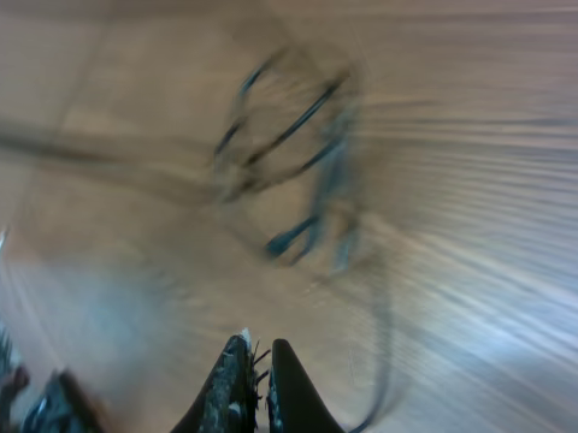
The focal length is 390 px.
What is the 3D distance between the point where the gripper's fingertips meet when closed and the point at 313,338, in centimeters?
28.3

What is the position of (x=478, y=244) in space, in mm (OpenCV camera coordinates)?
(149, 22, 316)

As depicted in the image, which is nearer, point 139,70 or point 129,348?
point 129,348

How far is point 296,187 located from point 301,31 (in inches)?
8.42

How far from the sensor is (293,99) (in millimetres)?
467

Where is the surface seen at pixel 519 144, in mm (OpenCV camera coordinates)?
(185, -58, 322)

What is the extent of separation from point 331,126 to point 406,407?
27.6 centimetres

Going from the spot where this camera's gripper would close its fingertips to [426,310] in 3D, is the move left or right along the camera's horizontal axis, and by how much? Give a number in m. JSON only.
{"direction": "right", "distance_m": 0.116}

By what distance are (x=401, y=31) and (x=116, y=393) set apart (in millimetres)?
542

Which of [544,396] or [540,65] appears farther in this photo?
[540,65]

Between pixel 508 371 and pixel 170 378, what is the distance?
0.34m

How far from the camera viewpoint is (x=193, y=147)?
54.3 cm

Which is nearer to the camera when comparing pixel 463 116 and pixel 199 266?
pixel 463 116

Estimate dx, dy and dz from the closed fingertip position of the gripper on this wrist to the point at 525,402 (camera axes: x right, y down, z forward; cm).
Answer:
(16.5, 9.2, 17.7)

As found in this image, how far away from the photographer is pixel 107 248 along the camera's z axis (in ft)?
1.91

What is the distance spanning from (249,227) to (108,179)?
32.8cm

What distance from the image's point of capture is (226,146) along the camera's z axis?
0.51 m

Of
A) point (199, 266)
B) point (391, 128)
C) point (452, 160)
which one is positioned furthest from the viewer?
point (199, 266)

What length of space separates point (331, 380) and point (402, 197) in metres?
0.17

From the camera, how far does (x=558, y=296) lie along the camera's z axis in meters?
0.28

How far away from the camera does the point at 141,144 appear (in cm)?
61.4

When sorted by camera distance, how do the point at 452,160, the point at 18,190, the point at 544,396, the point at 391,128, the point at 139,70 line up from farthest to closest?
the point at 18,190
the point at 139,70
the point at 391,128
the point at 452,160
the point at 544,396

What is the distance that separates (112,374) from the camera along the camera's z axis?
19.48 inches

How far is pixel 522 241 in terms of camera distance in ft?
0.99

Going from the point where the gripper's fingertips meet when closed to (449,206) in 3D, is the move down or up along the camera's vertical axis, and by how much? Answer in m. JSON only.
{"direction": "up", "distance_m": 0.043}

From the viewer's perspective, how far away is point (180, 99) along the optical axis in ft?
1.95

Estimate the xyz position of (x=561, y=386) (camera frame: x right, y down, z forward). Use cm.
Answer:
(17.9, 11.2, 26.5)
